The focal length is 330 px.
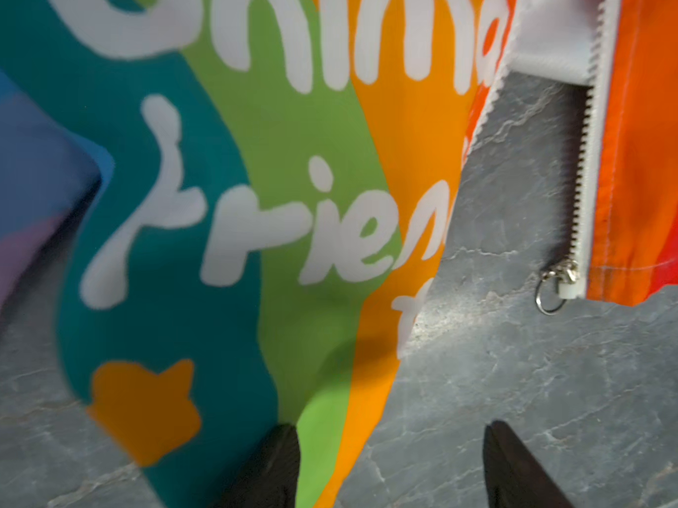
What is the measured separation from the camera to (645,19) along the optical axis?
102 millimetres

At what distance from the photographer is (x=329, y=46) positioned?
8.0 centimetres

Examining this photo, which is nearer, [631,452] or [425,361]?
[425,361]

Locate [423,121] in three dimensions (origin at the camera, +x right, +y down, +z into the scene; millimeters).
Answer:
(24, -35, 91)

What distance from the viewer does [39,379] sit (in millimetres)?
133

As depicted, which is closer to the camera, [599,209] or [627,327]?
[599,209]

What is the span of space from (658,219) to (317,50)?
0.481 feet

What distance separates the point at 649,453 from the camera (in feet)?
0.633

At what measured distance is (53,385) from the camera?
5.28 inches

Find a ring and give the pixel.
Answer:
(560, 282)

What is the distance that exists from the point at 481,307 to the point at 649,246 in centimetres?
7.5

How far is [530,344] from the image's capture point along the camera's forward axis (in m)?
0.161

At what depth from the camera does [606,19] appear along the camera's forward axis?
106 millimetres

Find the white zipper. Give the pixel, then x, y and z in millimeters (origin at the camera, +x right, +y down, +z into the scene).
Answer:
(586, 168), at (104, -34, 126)

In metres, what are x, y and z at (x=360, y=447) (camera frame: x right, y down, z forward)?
(0.009, 0.069, 0.127)

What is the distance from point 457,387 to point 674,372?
0.154m

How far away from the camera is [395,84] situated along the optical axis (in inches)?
3.37

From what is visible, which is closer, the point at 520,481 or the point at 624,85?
the point at 520,481
